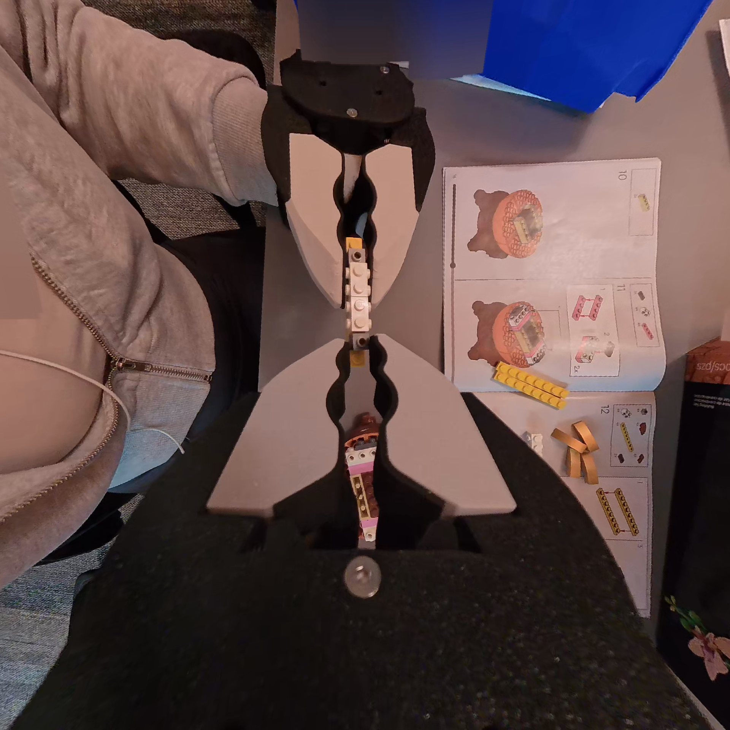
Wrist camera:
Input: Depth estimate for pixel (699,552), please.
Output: about 23.6 centimetres
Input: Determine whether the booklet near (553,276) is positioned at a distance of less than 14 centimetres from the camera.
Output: no
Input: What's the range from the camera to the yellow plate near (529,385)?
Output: about 26.0 centimetres
